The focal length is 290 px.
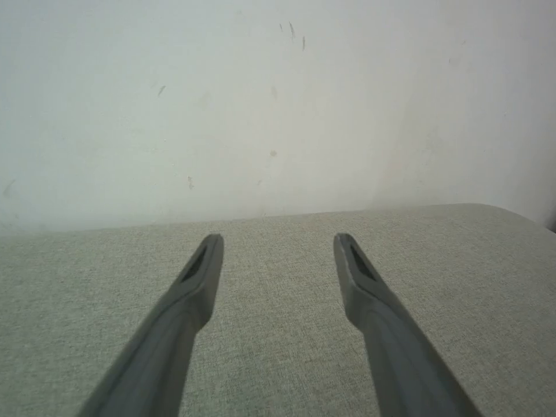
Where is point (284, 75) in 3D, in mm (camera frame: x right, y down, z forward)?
(9, -183, 389)

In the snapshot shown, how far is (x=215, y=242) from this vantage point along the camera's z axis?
0.325 ft

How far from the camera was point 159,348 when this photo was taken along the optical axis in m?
0.064

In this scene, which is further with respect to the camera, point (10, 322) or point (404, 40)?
point (404, 40)

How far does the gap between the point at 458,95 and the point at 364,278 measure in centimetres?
54.5

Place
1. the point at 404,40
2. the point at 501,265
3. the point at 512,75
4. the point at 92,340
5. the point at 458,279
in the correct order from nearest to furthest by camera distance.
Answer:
the point at 92,340, the point at 458,279, the point at 501,265, the point at 404,40, the point at 512,75

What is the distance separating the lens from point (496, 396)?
172mm

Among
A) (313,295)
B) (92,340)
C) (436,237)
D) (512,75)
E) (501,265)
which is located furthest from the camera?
(512,75)

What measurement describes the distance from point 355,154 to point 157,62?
1.074 ft

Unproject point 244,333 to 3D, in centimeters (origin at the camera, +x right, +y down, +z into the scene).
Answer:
(-2.3, 8.6, 20.0)

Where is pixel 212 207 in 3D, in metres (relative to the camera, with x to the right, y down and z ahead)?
(-0.105, -0.001, 0.470)

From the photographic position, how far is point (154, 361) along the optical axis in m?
0.061

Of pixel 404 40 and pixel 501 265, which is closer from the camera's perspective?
pixel 501 265

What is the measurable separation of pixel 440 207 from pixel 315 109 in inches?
10.15

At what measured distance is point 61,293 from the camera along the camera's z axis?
0.726ft

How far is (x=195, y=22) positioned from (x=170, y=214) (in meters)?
0.269

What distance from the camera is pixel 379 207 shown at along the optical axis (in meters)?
0.576

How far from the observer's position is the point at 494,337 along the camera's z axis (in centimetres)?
21.3

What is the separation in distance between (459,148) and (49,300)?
658 millimetres

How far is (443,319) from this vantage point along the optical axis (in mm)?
226

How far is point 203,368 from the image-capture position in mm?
175

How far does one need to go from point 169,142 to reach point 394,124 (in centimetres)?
36.3

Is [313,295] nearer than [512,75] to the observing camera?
Yes
